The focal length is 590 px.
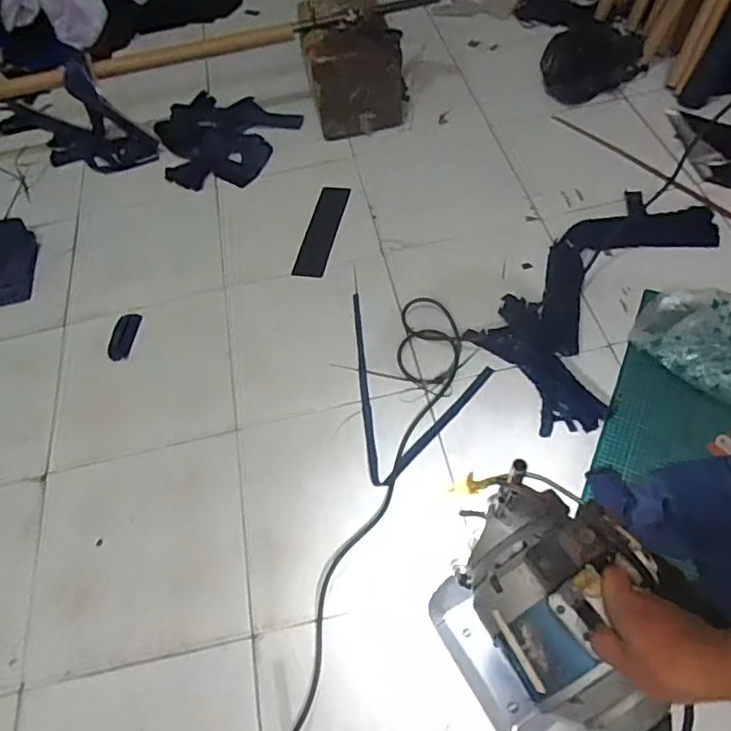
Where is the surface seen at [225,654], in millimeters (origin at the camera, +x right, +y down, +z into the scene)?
(-231, 477, 967)

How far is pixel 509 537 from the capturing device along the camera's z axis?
60.7 centimetres

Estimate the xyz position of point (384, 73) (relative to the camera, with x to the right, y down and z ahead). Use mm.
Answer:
(49, -776, 1559)

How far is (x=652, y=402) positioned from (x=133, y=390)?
3.460ft

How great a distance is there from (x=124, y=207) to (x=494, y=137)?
3.381ft

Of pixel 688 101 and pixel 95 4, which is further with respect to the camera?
pixel 95 4

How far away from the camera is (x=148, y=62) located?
1.587 metres

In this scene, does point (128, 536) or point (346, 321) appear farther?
point (346, 321)

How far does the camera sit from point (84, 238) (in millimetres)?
1573

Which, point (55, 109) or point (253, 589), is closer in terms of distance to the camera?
point (253, 589)

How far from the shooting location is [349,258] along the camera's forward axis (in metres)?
1.387

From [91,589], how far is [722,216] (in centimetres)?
154.6

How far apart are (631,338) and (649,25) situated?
1.599 metres

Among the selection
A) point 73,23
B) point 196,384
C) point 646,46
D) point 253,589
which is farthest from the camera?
point 73,23

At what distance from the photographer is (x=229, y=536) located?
108.3 centimetres

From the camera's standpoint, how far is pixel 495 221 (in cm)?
146.0

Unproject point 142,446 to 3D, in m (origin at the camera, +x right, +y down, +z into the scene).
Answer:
(-0.462, 0.167, 1.216)

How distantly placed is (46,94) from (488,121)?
1.324 m

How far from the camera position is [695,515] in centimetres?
101.6

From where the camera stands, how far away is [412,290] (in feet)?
4.318

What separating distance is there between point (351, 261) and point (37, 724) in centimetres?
105.3

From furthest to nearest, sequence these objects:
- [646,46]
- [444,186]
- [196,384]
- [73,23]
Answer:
[73,23], [646,46], [444,186], [196,384]

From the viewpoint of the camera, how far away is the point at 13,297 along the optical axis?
1.462m
